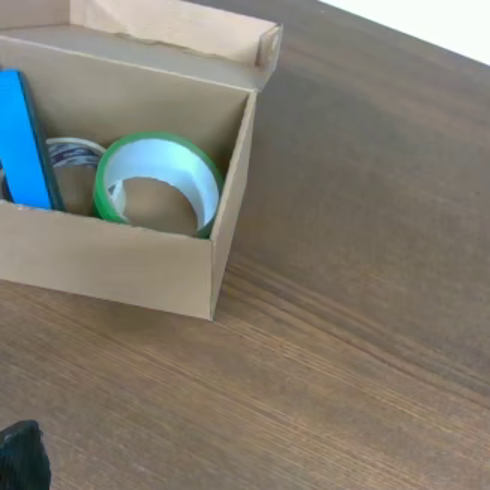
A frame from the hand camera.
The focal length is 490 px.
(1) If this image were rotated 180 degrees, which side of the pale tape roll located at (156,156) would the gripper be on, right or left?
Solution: Left.
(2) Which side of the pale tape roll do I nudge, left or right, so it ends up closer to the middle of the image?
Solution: Left.
